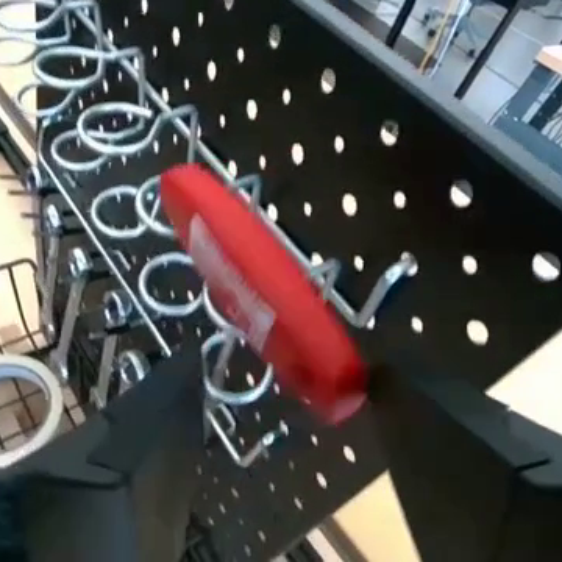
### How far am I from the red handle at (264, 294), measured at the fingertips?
About 1.7 cm.

